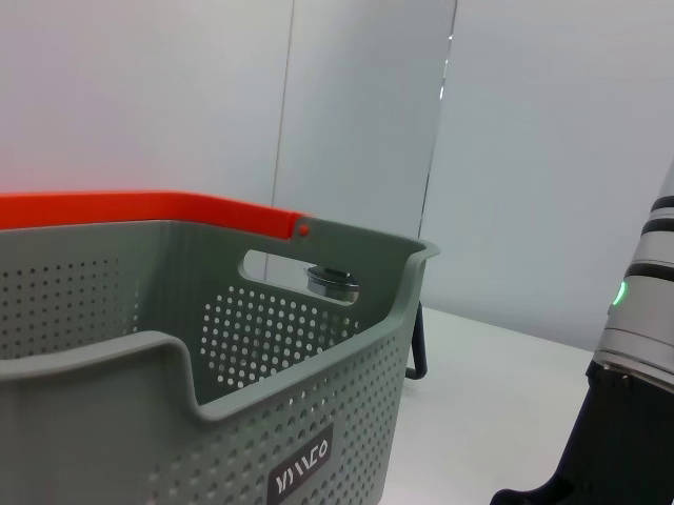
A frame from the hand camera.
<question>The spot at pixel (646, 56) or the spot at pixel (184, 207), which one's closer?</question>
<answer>Going with the spot at pixel (184, 207).</answer>
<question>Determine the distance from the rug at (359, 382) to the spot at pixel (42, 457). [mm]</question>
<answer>The camera can't see the rug from here.</answer>
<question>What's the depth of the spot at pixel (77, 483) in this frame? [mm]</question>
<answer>The depth is 195 mm.</answer>
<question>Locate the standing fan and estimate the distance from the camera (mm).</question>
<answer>No standing fan in view, so I can't say.</answer>
